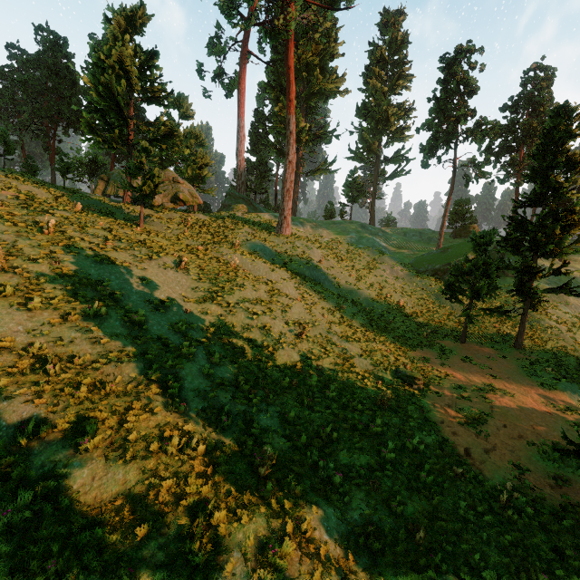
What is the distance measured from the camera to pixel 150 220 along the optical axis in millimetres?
24359

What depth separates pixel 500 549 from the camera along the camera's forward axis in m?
7.79

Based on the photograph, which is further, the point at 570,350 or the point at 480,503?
the point at 570,350

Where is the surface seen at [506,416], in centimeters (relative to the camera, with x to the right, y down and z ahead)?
(1082, 633, 1452)

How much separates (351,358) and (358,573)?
11.1 meters

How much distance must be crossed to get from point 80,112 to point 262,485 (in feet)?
205

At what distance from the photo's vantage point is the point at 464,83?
107 feet

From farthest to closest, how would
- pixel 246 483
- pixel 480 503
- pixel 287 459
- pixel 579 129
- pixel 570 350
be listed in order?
pixel 570 350 → pixel 579 129 → pixel 480 503 → pixel 287 459 → pixel 246 483

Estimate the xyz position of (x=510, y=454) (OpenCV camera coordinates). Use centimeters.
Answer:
(929, 692, 1220)

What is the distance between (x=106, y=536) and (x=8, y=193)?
19815mm

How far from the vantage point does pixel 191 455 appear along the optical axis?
7121 millimetres

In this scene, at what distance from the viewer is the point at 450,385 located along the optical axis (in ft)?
56.0

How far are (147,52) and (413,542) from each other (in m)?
37.8

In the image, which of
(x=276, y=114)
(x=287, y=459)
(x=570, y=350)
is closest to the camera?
(x=287, y=459)

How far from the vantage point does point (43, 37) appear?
49438 millimetres

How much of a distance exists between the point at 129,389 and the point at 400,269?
1226 inches

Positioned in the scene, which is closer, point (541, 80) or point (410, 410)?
point (410, 410)

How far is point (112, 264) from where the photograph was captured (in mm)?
13547

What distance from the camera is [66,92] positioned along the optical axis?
151ft

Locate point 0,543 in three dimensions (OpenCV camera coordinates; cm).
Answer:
(-474, 415, 475)

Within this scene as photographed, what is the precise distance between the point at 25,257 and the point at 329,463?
13.4 metres

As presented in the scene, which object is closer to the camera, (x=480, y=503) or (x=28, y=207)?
(x=480, y=503)

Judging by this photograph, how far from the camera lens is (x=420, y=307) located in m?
28.0
